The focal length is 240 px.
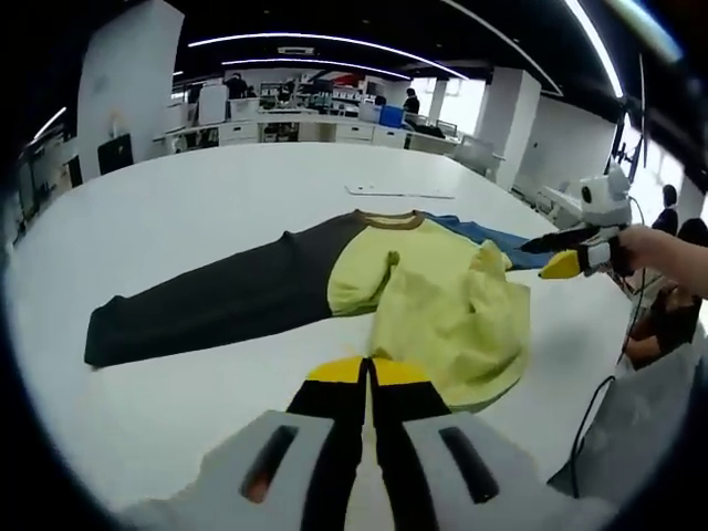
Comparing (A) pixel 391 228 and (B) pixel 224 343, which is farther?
(A) pixel 391 228

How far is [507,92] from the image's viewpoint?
2.739 meters

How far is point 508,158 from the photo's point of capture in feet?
10.874

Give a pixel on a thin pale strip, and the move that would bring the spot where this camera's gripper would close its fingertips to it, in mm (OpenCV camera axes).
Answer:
(398, 194), offset (81, -202, 395)

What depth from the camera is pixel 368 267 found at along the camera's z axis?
0.283 metres

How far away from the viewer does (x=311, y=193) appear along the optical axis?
45.9 cm

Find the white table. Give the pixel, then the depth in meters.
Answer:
(221, 199), 0.397 meters

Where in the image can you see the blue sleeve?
(487,235)

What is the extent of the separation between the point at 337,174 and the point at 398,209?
220 mm

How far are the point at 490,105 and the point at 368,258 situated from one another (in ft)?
15.511

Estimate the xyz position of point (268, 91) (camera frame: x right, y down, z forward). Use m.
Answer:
(-2.506, -4.384, 4.500)

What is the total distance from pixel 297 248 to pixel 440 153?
2.937m

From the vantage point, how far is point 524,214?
0.619 meters

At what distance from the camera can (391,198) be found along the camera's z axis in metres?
0.493

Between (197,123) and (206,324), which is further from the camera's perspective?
(197,123)

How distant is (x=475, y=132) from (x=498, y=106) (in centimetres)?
103.1

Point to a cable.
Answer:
[589,412]

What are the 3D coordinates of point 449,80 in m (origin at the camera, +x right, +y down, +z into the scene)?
(2.312, -4.891, 4.628)

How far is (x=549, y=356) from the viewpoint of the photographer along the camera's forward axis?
0.207 meters

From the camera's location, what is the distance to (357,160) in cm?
71.4
